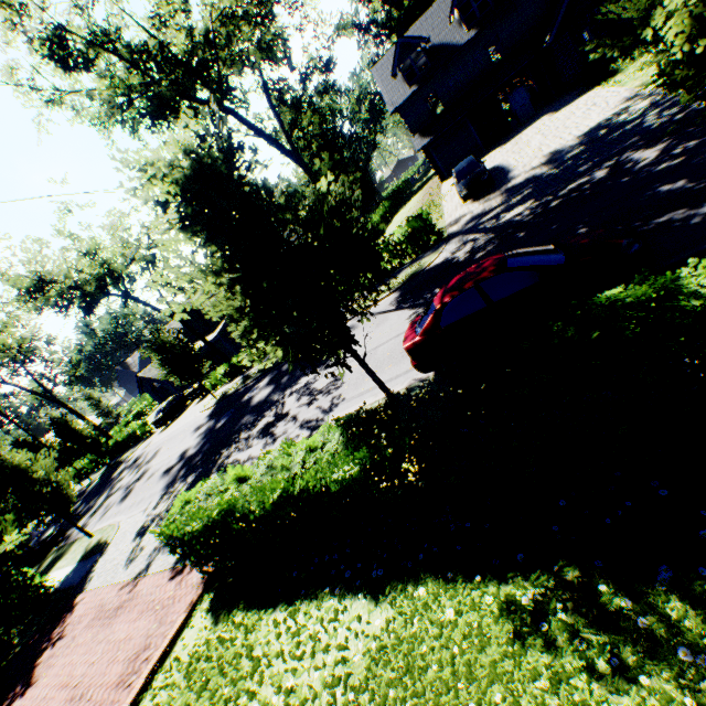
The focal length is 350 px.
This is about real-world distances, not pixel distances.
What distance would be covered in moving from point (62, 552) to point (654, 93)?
120ft

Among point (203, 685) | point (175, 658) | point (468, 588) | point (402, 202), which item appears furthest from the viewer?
point (402, 202)

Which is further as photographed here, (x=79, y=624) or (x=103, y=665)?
(x=79, y=624)

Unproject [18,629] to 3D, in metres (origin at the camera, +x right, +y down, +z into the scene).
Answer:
(-13.14, 10.84, 13.85)

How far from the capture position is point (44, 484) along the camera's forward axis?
16.9m

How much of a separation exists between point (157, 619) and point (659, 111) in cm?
2200

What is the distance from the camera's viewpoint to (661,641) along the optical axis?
2766mm

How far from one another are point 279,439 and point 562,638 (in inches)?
388

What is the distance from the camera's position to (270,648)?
207 inches

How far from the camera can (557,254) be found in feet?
22.5

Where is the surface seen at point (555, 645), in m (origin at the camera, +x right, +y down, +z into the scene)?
(1.82, 2.63, 3.17)

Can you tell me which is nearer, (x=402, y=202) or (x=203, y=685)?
(x=203, y=685)

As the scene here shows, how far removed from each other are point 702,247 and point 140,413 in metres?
60.4

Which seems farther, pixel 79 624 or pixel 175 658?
pixel 79 624

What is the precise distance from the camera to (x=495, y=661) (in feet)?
11.0

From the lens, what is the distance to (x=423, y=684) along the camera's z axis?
355cm

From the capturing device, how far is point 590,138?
51.6 feet

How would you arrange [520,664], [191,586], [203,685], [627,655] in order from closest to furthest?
1. [627,655]
2. [520,664]
3. [203,685]
4. [191,586]

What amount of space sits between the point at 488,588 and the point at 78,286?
28074 mm

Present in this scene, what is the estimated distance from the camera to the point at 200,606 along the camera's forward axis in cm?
751

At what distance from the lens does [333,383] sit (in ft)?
42.1

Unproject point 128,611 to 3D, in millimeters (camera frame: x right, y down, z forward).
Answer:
(-5917, 6819, 9305)

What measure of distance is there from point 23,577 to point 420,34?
4224 centimetres
